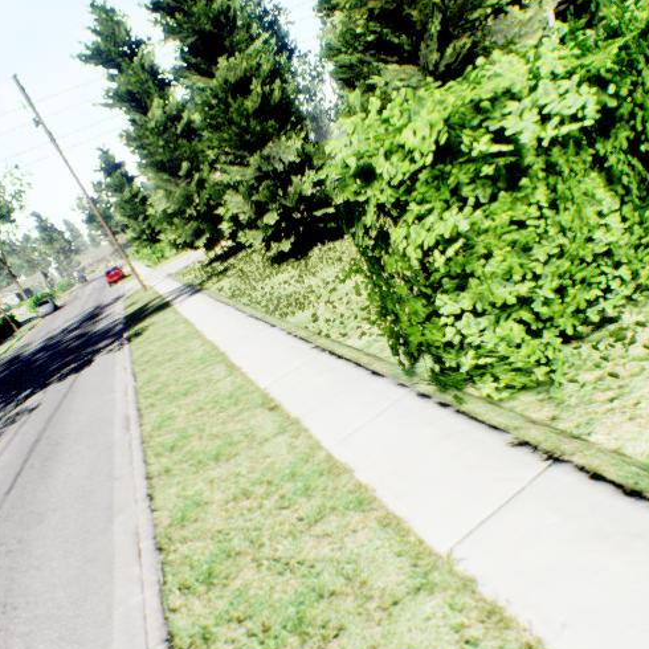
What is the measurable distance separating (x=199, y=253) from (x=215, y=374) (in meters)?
28.9

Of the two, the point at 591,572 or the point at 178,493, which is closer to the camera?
the point at 591,572

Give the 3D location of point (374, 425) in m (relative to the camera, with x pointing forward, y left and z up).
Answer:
(4.44, -0.52, -1.08)

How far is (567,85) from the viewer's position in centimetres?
324

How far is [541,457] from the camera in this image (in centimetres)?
324

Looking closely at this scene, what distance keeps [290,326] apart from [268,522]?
196 inches

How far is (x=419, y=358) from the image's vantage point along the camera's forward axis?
551 cm

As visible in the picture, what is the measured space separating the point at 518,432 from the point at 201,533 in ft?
10.0

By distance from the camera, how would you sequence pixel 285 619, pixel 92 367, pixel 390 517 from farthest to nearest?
pixel 92 367 → pixel 390 517 → pixel 285 619

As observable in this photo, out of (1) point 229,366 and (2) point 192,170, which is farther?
(2) point 192,170

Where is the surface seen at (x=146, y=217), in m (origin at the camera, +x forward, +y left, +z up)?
(44.94, 18.88, 11.16)

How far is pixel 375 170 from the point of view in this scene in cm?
345

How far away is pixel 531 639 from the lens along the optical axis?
86.7 inches

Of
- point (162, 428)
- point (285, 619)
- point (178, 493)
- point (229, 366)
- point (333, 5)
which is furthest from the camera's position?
point (333, 5)

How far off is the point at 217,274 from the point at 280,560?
16887 mm

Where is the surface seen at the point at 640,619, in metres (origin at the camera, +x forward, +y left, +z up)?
(2.11, -1.60, -1.49)

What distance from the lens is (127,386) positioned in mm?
9843

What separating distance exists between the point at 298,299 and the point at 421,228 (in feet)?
22.7

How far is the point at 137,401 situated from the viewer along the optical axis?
818 centimetres

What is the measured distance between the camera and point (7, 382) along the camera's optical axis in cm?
1760

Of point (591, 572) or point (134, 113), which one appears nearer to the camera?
point (591, 572)

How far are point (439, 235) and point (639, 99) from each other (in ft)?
7.62

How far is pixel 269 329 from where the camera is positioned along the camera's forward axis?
29.1 ft
